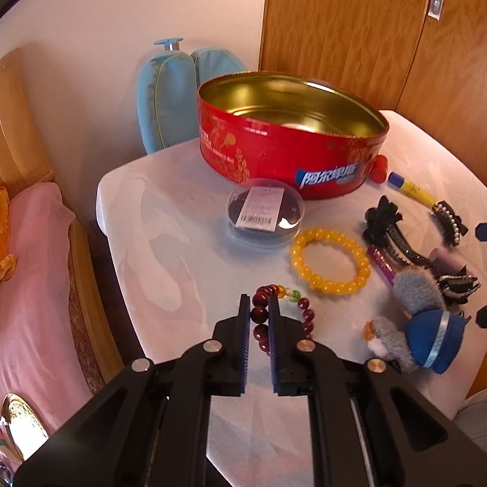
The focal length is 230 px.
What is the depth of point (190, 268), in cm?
19.8
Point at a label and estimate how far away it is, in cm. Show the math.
Location: (259, 212)
Edge pixels: (243, 204), (278, 212)
Apparent span = √((278 − 243)² + (212 − 204)²) = 36 px
Actual span ≈ 3.5 cm
Depth = focal length × actual span / apparent span = 230 × 3.5 / 36 = 22.4 cm
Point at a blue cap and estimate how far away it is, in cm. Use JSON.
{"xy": [396, 180], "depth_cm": 28.7}
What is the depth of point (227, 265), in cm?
20.3
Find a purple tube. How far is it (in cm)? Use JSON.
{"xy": [374, 252], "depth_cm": 21.4}
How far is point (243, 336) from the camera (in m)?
0.09
